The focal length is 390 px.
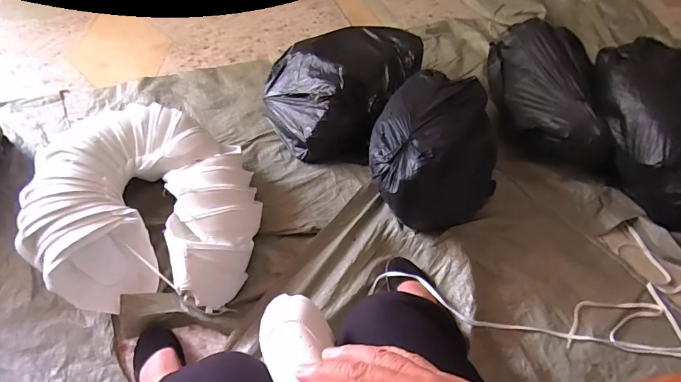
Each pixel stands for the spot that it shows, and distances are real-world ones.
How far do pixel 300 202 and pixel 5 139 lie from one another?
33.17 inches

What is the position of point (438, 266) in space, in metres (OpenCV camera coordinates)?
(0.224, 0.173, 0.904)

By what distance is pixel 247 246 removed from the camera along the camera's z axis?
0.88 meters

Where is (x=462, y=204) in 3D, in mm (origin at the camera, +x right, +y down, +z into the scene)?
(284, 31, 916)

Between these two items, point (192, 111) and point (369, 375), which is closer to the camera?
point (369, 375)

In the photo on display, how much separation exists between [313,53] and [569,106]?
0.70 meters

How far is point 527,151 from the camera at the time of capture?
3.569ft

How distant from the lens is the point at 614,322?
0.88 m

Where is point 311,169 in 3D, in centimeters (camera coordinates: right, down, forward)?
(-7.9, -5.8, 107.7)

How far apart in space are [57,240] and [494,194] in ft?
3.30

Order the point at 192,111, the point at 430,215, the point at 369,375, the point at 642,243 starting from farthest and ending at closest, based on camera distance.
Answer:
the point at 192,111
the point at 642,243
the point at 430,215
the point at 369,375

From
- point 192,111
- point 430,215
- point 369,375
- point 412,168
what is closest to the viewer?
point 369,375

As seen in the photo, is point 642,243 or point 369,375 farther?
point 642,243

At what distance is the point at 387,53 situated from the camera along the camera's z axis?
3.594 feet

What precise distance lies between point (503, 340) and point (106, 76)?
4.551 ft

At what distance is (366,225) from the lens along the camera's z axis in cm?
97.2

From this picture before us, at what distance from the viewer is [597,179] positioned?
107.8 cm

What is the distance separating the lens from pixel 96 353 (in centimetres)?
79.1

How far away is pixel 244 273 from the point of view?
2.869ft

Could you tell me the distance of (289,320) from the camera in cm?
34.9

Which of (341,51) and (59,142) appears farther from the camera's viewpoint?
(341,51)

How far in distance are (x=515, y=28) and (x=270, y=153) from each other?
2.764 feet

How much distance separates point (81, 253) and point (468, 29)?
1449 millimetres
